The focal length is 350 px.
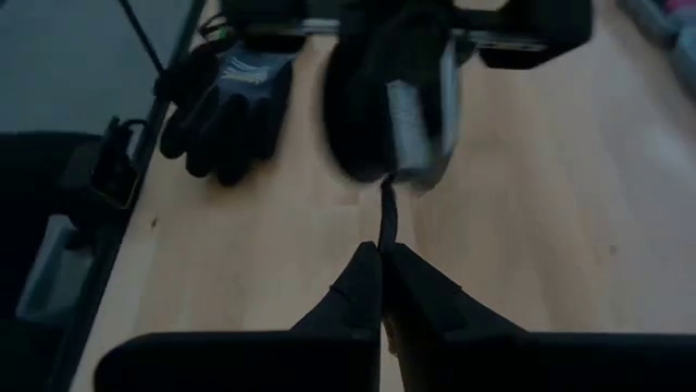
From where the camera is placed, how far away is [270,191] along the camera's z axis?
1.003ft

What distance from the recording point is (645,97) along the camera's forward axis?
32.4 centimetres

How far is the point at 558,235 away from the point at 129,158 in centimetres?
36.6

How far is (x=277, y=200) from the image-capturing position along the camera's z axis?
11.80 inches

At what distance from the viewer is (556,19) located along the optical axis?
7.38 inches

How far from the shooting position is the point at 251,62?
35.2 cm

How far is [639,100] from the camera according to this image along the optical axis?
12.69 inches

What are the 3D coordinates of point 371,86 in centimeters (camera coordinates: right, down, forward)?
(0.7, -4.1, 12.9)

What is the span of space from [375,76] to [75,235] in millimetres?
304

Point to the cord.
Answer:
[387, 212]

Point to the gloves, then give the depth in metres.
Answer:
[223, 103], 0.304 metres

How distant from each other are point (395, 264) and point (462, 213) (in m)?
0.207

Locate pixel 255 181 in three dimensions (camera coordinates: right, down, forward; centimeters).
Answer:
(-8.5, -1.5, 31.3)

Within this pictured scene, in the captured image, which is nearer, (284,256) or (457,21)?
(457,21)

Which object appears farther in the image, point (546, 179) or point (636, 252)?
point (546, 179)

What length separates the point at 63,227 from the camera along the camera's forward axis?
301 millimetres

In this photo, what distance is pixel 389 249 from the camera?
0.097m

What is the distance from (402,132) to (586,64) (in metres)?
0.335

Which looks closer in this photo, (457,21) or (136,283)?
(457,21)
